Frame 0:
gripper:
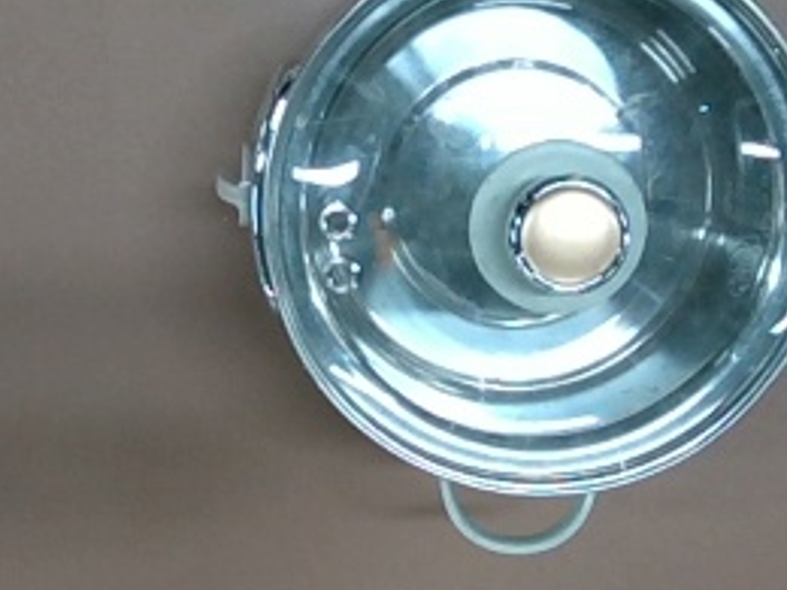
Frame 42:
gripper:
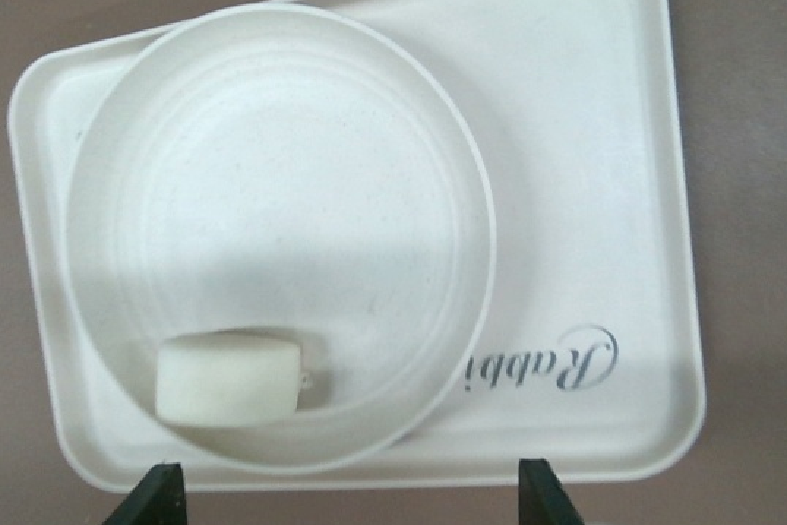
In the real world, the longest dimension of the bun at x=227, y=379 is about 6.6 cm.
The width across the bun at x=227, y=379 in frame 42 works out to 4.4 cm.
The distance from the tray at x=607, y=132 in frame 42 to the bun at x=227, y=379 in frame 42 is 19.2 cm.
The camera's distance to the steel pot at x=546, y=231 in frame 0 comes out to 43.7 cm.
